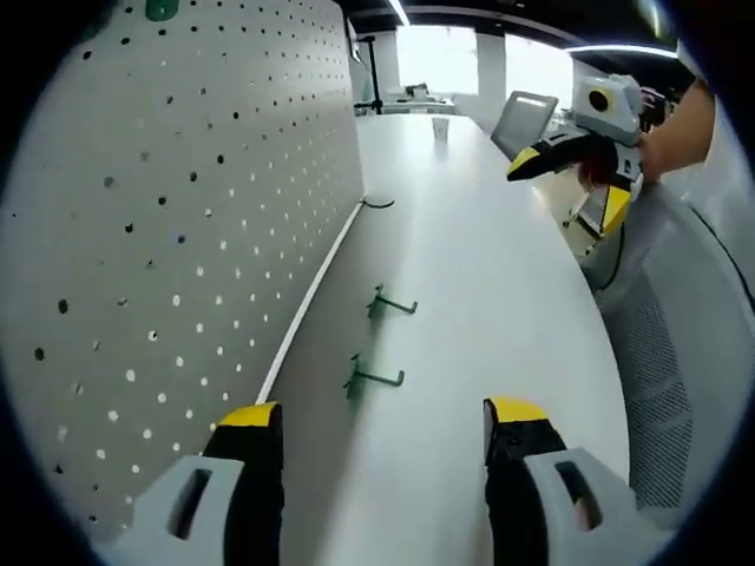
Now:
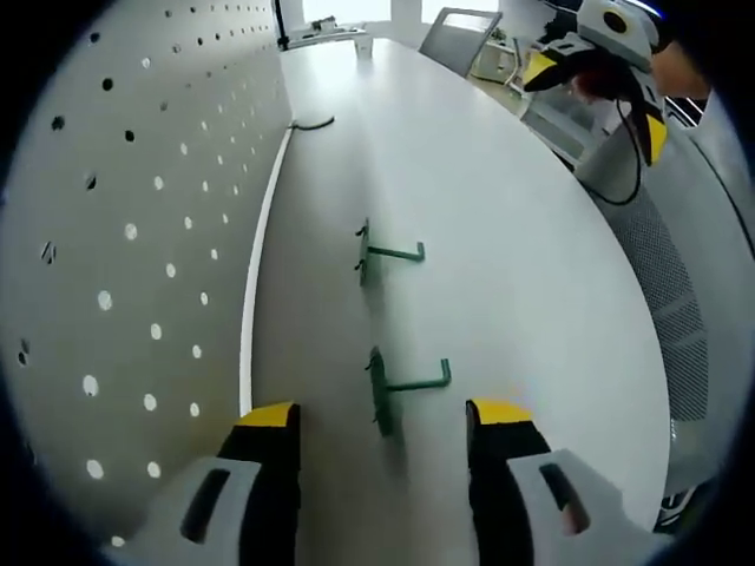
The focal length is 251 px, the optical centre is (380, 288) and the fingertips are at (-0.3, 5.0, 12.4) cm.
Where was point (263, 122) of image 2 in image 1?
[336, 186]
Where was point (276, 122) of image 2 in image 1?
[348, 191]
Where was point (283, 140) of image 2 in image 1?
[352, 213]
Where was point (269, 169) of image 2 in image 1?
[334, 235]
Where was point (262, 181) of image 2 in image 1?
[325, 244]
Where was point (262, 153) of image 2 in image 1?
[332, 221]
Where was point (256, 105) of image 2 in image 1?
[331, 167]
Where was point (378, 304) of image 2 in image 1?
[374, 331]
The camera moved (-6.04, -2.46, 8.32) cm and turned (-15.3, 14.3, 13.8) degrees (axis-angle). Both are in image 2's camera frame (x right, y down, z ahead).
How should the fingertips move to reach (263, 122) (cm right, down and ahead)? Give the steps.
Match in image 1: (336, 186)
Lens distortion: too large to triangulate
Depth by eye ≈ 17.1 cm
Right of the camera ≈ -10.6 cm
Down from the camera ≈ -15.1 cm
Offset = (right, down, depth) - fingertips = (-10.6, -15.1, 17.1) - (-0.3, 5.0, 12.4) = (-10.3, -20.1, 4.7) cm
Between the fingers? no
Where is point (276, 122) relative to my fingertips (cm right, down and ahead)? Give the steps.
Match in image 1: (348, 191)
Lens distortion: too large to triangulate
Depth by eye ≈ 20.6 cm
Right of the camera ≈ -11.1 cm
Down from the camera ≈ -17.8 cm
Offset = (right, down, depth) - fingertips = (-11.1, -17.8, 20.6) - (-0.3, 5.0, 12.4) = (-10.8, -22.8, 8.2) cm
Between the fingers? no
